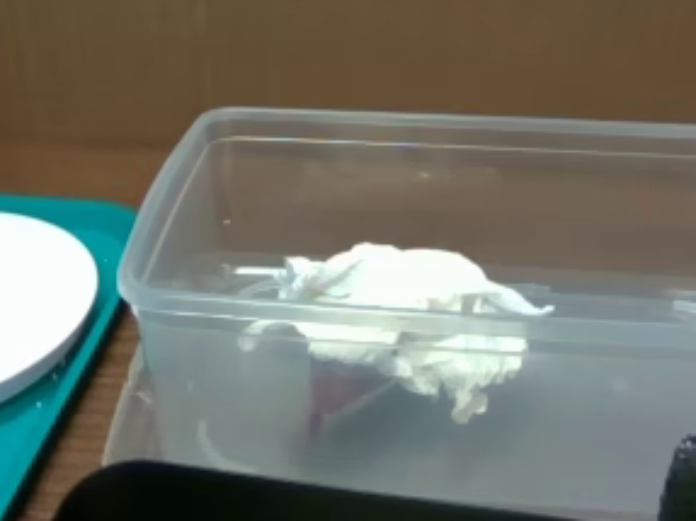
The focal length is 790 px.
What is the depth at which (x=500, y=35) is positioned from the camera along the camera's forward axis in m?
0.568

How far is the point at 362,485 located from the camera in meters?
0.310

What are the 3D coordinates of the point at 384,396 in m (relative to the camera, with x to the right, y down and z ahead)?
(0.012, 0.048, 0.287)

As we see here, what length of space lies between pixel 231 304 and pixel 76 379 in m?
0.137

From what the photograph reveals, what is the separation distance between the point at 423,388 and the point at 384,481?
0.153ft

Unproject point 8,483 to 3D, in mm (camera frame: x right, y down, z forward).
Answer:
(-136, 89, 312)

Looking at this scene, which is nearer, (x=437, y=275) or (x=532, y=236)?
(x=437, y=275)

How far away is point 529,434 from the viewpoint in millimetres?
296

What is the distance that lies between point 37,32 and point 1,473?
389 mm

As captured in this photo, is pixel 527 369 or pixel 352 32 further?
pixel 352 32

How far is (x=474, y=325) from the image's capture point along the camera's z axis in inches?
10.47

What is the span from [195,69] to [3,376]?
1.054 ft

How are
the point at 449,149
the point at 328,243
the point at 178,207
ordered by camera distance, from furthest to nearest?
the point at 328,243 → the point at 449,149 → the point at 178,207

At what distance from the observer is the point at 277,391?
288mm

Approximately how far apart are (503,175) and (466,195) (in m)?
0.022

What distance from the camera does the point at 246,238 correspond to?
442mm

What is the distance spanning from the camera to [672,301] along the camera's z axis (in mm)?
452

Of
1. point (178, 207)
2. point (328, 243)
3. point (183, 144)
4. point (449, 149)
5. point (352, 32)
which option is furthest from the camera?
point (352, 32)

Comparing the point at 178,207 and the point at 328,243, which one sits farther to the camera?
the point at 328,243

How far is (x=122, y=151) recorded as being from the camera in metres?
0.620

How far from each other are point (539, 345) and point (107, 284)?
0.257 m

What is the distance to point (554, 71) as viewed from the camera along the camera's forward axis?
0.580m

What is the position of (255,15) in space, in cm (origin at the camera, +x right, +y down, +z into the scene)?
(-6.9, -18.3, 57.2)
